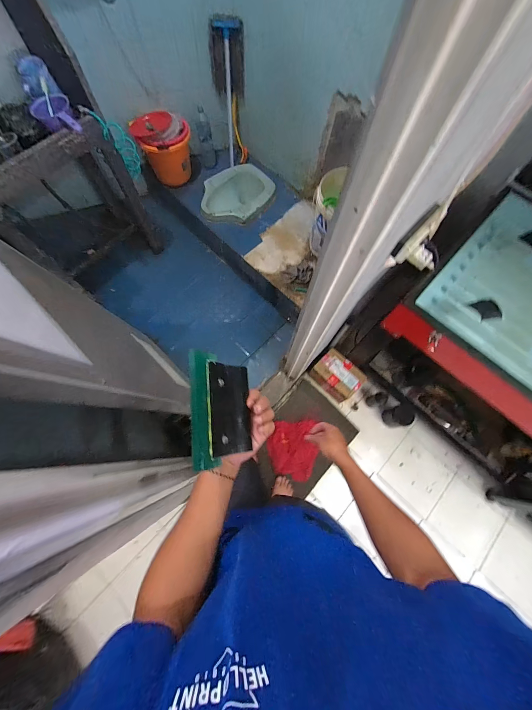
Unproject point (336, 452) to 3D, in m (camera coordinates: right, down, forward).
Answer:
(0.159, 0.220, 0.603)

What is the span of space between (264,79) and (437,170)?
1.55m

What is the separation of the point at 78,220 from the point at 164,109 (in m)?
0.86

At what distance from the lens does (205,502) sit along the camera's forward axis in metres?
0.42

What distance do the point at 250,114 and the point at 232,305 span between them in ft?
4.10

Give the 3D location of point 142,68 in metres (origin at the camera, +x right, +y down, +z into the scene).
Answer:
(-0.647, -1.499, 1.398)

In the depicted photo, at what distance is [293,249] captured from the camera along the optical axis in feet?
5.34

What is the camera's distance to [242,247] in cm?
168.1

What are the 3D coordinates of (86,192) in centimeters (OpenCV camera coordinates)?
(-114.0, -103.1, 169.4)

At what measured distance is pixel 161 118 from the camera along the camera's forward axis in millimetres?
1603

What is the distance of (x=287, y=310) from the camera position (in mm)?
1616

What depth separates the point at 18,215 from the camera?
45.08 inches

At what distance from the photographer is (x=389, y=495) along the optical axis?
57.41 inches

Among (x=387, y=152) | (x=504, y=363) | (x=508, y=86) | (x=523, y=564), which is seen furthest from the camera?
(x=523, y=564)

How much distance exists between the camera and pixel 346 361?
146.9 cm

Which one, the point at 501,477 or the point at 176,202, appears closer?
the point at 501,477

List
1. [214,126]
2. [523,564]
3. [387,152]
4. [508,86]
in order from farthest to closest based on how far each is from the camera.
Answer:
[214,126], [523,564], [508,86], [387,152]

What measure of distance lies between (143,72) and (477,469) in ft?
9.06

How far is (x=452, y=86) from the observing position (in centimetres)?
29.9

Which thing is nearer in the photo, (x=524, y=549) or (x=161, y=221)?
(x=524, y=549)

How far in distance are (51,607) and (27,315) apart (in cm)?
150.3

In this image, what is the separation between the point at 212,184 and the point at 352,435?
183.4cm

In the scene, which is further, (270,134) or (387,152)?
(270,134)
